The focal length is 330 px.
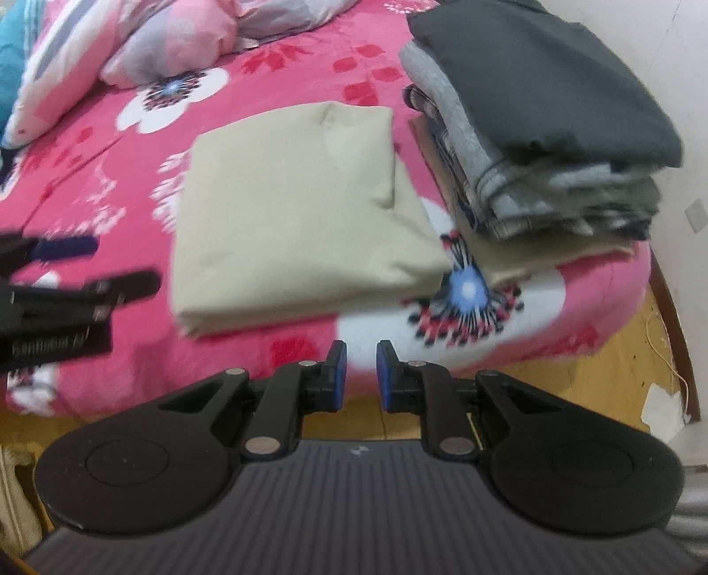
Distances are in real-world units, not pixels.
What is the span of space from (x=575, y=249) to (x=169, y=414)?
319mm

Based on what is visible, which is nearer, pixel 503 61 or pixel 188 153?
pixel 503 61

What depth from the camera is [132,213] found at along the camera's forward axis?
13.41 inches

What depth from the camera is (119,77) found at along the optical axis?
41.6cm

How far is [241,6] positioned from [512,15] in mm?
489

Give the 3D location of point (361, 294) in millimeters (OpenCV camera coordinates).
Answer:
(2, 12, 259)

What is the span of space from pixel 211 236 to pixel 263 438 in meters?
0.252

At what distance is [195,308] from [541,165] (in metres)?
0.280

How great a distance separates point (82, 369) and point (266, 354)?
9.08 inches

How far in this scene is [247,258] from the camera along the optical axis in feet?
0.850

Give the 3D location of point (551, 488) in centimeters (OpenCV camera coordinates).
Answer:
(3.3, 3.6, 4.1)

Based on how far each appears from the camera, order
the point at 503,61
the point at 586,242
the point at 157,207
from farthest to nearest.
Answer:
the point at 157,207 > the point at 586,242 > the point at 503,61

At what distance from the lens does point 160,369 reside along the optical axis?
0.262 metres

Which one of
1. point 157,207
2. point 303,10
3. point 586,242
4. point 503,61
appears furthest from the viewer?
point 303,10

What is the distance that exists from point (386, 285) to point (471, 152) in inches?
4.58

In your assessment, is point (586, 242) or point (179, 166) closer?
point (586, 242)

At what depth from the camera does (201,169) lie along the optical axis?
1.009 feet

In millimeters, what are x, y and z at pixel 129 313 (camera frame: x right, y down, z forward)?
(-241, 36, 285)

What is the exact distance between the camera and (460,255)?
0.291 metres

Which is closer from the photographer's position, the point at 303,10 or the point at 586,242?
the point at 586,242

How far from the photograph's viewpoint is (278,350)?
0.269m

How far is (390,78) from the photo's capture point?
422 millimetres

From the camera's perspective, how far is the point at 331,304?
262 millimetres
